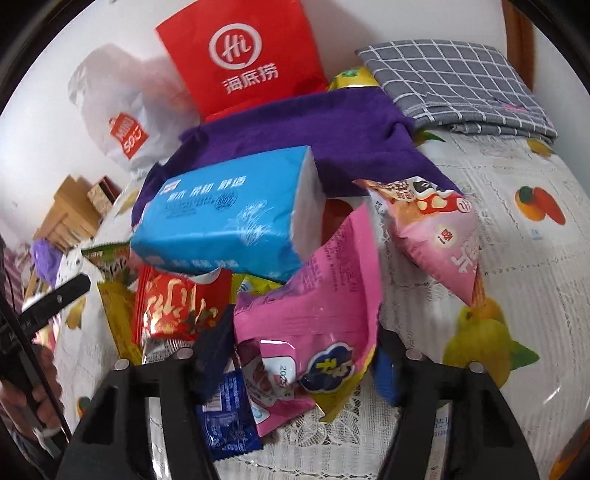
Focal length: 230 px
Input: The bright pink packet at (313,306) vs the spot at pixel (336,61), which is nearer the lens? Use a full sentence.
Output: For the bright pink packet at (313,306) versus the spot at pixel (336,61), closer to the camera is the bright pink packet at (313,306).
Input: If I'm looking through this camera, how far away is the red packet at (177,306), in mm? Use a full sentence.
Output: The red packet at (177,306) sits 113mm from the camera.
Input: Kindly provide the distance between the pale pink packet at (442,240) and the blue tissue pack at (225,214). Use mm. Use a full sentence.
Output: The straight-line distance between the pale pink packet at (442,240) and the blue tissue pack at (225,214) is 122mm.
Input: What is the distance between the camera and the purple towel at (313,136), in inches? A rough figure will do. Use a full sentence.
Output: In this image, the depth of the purple towel at (313,136) is roughly 10in.
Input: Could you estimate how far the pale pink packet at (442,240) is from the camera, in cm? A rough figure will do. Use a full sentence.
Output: From where the picture was taken, the pale pink packet at (442,240) is about 10cm away.
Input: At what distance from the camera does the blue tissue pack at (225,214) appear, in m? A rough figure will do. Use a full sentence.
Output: Looking through the camera, the blue tissue pack at (225,214) is about 0.13m away.
